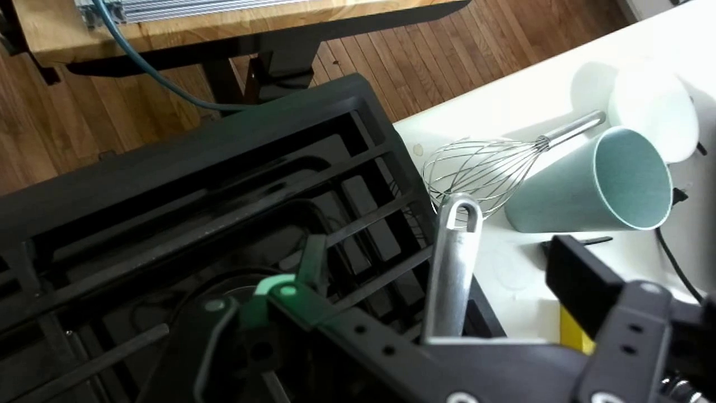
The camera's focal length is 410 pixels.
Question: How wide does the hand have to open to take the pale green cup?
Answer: 76 mm

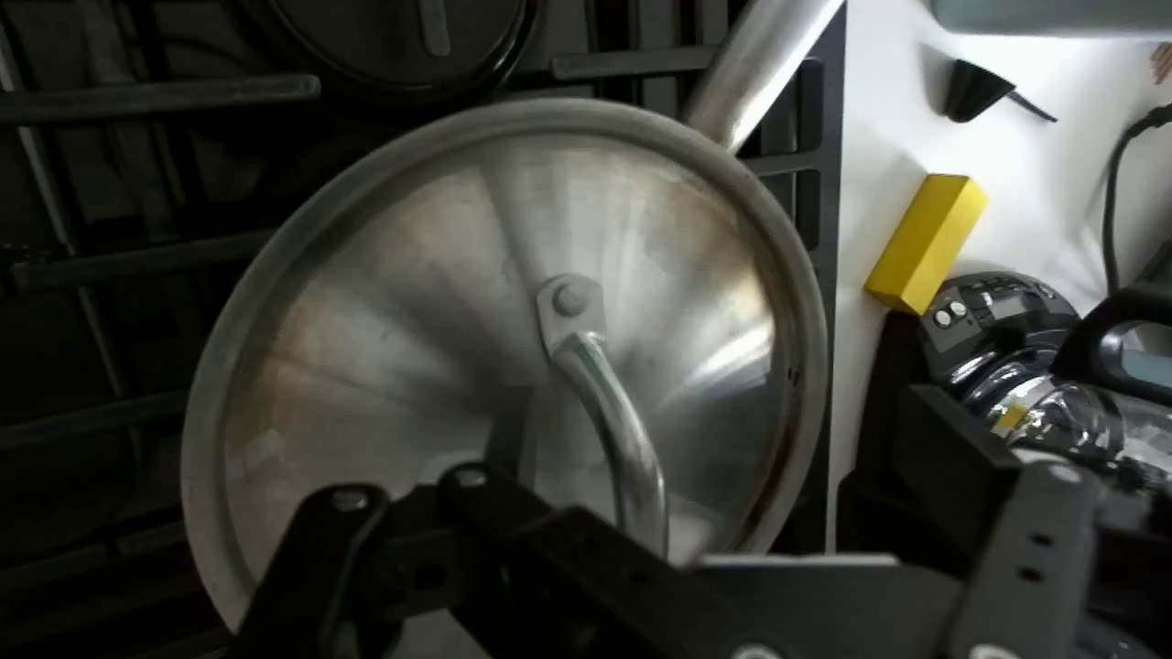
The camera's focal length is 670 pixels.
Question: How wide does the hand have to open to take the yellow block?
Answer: 38 mm

